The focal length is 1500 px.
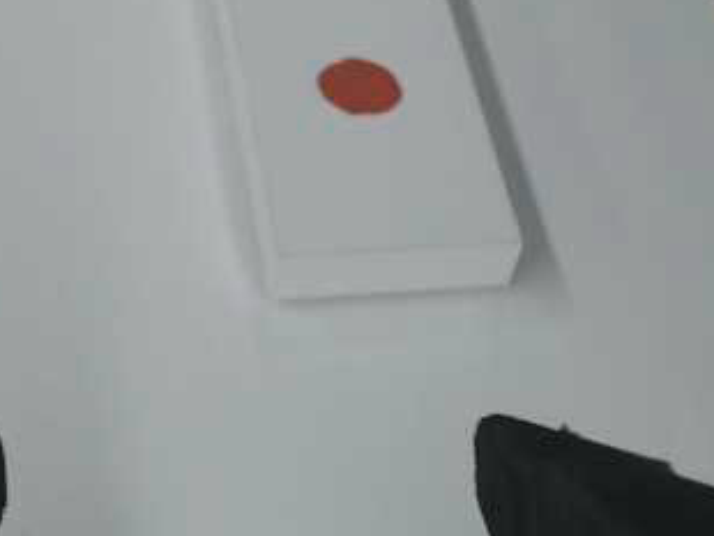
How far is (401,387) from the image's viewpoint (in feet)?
1.08

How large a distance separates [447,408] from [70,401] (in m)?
0.08

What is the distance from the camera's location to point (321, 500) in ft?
1.02

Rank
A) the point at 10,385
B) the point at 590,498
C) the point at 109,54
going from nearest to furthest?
the point at 590,498
the point at 10,385
the point at 109,54

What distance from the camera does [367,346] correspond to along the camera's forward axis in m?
0.34

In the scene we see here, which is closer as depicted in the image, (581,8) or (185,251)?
(185,251)

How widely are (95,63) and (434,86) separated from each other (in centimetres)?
8.6

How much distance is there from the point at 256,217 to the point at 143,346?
0.125 feet

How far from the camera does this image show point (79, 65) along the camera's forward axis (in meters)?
0.38

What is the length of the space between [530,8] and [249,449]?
0.525 ft

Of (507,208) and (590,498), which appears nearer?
(590,498)

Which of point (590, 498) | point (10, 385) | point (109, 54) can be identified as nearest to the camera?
point (590, 498)

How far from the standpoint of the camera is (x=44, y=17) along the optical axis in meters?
0.38

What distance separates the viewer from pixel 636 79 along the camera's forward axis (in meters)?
0.40

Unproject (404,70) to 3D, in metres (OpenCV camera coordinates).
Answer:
(0.011, -0.047, 0.360)

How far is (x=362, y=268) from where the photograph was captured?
0.33 meters

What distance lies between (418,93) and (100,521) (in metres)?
0.13

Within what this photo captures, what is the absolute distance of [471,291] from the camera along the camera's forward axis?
35.0cm

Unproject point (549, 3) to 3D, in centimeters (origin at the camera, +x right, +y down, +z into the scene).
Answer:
(5.1, -7.1, 41.4)

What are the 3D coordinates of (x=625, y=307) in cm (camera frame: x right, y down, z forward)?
(6.2, 0.9, 35.4)

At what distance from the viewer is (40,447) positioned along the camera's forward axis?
30.8 cm

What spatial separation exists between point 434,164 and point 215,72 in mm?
69
